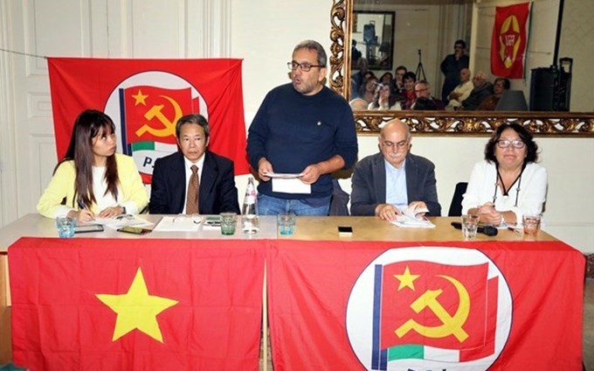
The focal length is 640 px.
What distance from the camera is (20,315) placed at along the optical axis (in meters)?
2.51

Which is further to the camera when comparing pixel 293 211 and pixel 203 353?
pixel 293 211

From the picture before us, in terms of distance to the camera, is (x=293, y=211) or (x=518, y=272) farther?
(x=293, y=211)

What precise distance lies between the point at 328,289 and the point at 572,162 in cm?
276

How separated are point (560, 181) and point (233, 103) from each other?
2.36 meters

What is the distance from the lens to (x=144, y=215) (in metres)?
3.05

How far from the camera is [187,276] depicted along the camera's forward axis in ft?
8.29

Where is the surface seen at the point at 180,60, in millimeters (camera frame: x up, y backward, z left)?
(818, -4230, 766)

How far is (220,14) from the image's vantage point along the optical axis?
13.9ft

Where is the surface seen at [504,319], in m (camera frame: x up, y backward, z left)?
(-0.54, -2.59, -0.84)

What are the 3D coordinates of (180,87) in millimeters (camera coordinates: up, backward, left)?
(647, -4238, 767)

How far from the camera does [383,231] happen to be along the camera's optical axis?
2.81m

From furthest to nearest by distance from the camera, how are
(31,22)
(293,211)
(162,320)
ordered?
(31,22)
(293,211)
(162,320)

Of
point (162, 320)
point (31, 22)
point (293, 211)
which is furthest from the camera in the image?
point (31, 22)

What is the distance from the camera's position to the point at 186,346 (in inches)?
100

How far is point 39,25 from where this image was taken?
428 centimetres

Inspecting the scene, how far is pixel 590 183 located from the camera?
459 cm

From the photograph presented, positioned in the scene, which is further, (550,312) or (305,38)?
(305,38)

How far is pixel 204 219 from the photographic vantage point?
2963 millimetres

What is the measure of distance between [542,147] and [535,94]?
0.37m

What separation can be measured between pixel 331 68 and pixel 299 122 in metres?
1.04

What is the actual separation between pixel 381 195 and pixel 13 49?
8.86 ft

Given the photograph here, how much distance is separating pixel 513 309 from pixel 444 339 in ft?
1.00
